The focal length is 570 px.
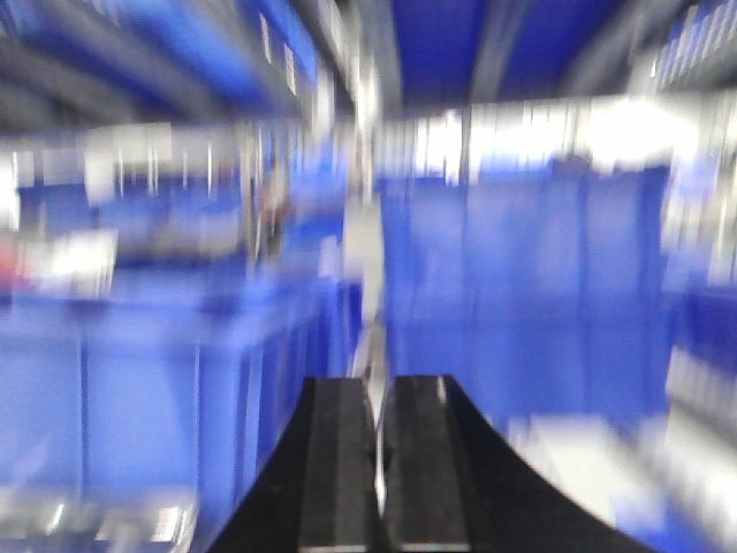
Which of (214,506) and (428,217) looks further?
(428,217)

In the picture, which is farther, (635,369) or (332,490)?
(635,369)

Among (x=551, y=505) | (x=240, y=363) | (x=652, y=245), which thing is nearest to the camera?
(x=551, y=505)

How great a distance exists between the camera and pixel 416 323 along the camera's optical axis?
687 mm

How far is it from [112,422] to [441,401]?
1.448 feet

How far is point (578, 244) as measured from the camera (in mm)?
675

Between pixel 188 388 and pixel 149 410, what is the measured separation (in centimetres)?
3.8

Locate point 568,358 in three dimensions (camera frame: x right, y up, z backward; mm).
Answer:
(232, -120, -680)

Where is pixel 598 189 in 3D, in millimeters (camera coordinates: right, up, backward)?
(262, 77, -667)

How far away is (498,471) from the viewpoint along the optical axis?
85mm

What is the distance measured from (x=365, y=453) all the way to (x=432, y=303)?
610 mm

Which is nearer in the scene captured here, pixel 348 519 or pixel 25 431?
pixel 348 519

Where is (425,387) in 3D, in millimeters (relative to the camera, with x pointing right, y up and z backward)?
(11, -25, -111)

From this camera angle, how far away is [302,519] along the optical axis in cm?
7.8

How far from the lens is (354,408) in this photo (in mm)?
106

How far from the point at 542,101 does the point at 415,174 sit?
462 mm

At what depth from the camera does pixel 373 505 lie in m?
0.08

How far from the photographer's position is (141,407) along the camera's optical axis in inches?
18.41

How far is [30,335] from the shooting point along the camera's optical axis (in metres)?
0.48

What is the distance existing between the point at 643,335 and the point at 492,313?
173 mm

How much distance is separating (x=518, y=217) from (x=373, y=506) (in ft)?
2.07

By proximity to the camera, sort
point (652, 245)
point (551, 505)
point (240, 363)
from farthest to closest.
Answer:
1. point (652, 245)
2. point (240, 363)
3. point (551, 505)

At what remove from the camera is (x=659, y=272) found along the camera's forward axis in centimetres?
67.2
